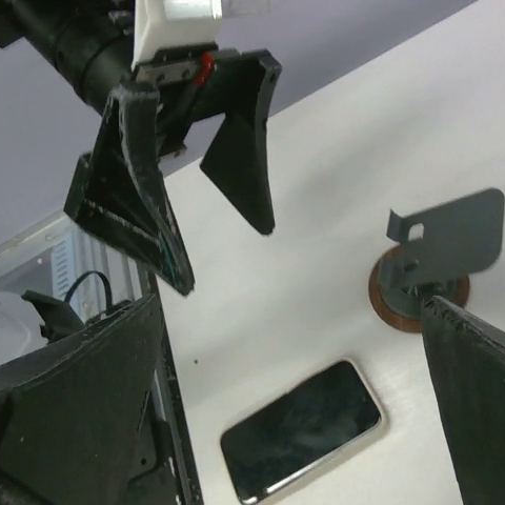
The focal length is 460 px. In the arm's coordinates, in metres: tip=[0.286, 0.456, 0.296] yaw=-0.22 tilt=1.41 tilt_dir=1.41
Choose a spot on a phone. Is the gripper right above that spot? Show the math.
Phone: at (321, 416)
Where the gripper would land: (404, 429)
Offset right in the image ≈ -0.070 m
Offset up in the image ≈ 0.013 m
Image right, in the arm's axes = (cos(yaw), sin(yaw)) = (cos(-0.22), sin(-0.22)) = (0.976, -0.218)
Image up, in the arm's axes = (-sin(yaw), cos(yaw)) = (0.218, 0.976)
Move = offset right × image right + offset up × image up = -0.070 × (0.976, -0.218) + 0.013 × (0.218, 0.976) = (-0.065, 0.028) m
Goal = tip + move = (0.286, 0.456) + (-0.065, 0.028) = (0.221, 0.484) m
Length of the move = √((-0.065)² + 0.028²) = 0.071 m
Lined up (within 0.02 m)? 0.071 ≥ 0.02, so no
